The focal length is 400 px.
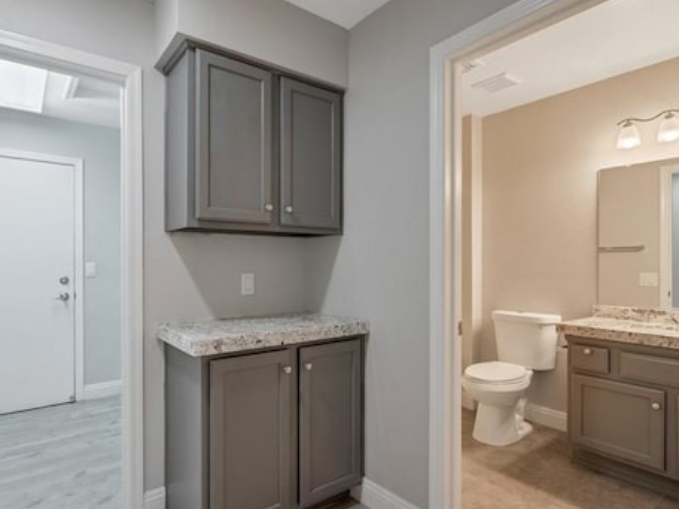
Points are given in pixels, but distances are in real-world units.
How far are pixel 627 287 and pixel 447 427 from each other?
188 centimetres

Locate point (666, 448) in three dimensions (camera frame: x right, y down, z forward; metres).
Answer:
(1.68, 1.02, 2.28)

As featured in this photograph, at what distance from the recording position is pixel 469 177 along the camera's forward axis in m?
3.57

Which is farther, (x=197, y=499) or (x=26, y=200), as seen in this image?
(x=26, y=200)

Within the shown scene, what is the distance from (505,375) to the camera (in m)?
2.83

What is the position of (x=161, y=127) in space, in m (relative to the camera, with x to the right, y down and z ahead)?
(-0.90, -0.64, 1.92)

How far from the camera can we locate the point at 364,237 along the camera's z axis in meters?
2.14

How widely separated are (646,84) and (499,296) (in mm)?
1722

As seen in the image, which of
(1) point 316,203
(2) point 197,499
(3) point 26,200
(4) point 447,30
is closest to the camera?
(2) point 197,499

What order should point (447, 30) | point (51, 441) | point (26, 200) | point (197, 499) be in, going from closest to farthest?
1. point (197, 499)
2. point (447, 30)
3. point (51, 441)
4. point (26, 200)

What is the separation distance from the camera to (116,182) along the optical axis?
3545 mm

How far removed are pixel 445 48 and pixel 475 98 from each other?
164 centimetres

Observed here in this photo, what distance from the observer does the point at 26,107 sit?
116 inches

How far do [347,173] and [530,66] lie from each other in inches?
59.4

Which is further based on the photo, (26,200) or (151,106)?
(26,200)

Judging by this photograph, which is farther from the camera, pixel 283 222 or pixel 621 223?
pixel 621 223

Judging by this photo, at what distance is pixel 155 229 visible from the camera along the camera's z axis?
1.88m

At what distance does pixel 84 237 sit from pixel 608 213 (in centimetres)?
413

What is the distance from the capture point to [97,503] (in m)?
1.87

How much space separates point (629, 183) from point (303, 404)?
2.62m

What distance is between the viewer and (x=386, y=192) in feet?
6.65

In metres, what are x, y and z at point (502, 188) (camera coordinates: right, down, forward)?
(1.32, -0.55, 3.51)

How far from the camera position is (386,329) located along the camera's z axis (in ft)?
6.58
